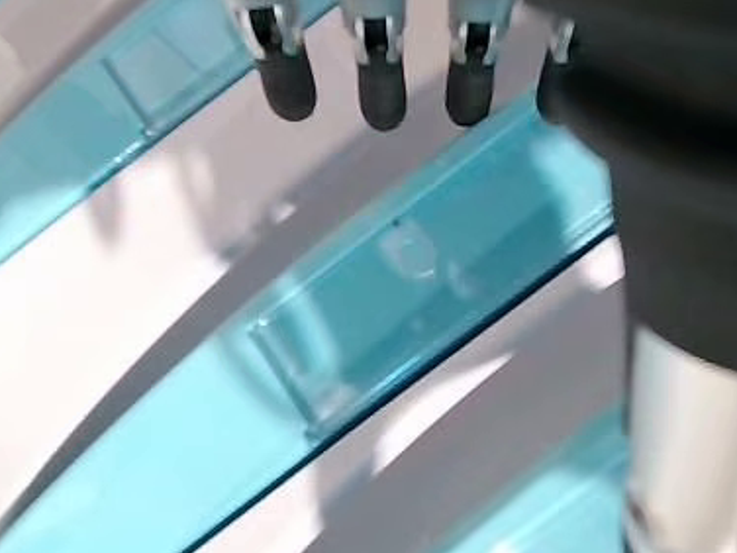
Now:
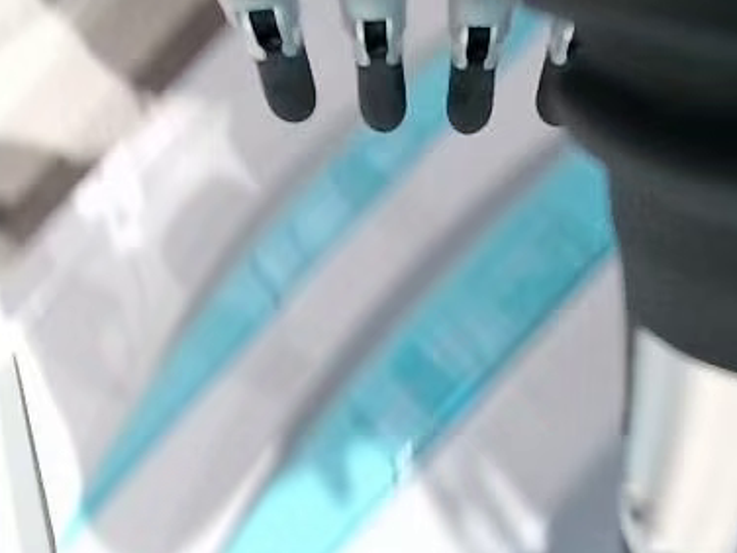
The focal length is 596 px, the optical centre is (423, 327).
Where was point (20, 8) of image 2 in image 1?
out of view
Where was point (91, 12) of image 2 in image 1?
out of view
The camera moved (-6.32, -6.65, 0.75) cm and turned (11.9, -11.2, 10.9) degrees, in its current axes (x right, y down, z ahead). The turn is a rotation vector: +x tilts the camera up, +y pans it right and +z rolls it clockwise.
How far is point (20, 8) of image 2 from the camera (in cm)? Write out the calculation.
Match in image 1: out of view, so can't triangulate
Estimated depth ≈ 45.7 cm
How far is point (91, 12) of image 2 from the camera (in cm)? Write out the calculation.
Match in image 1: out of view, so can't triangulate
Estimated depth ≈ 48.2 cm
